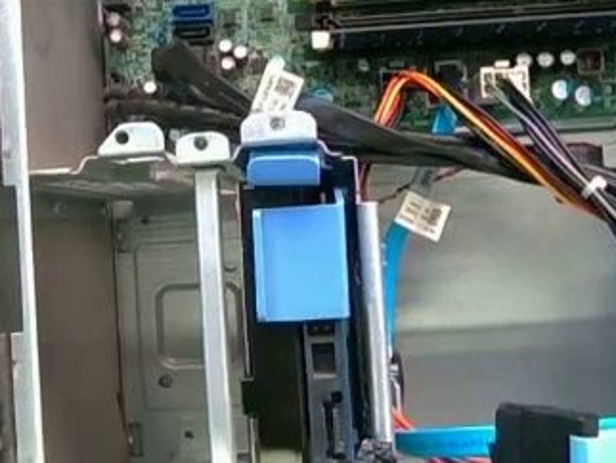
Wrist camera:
(1) Roughly how far is point 186,52 from point 572,62 in the actual scene?
Options: 0.280 m | 0.161 m
Solution: 0.161 m
(2) Order point 572,62 and point 186,52 by distance to the camera: which is closest?
Options: point 186,52 | point 572,62
Solution: point 186,52
(3) How far away from the viewer does point 144,224 sit?
Options: 0.331 m | 0.630 m
Solution: 0.331 m
(4) Straight-line distance, point 226,198 to point 488,312?
Options: 0.092 m | 0.186 m | 0.379 m
Solution: 0.186 m
(5) the depth at point 261,62?
Options: 0.315 m | 0.573 m
Solution: 0.315 m
(6) Point 226,198 is how far from the camera?
Options: 0.183 m | 0.091 m
Solution: 0.183 m
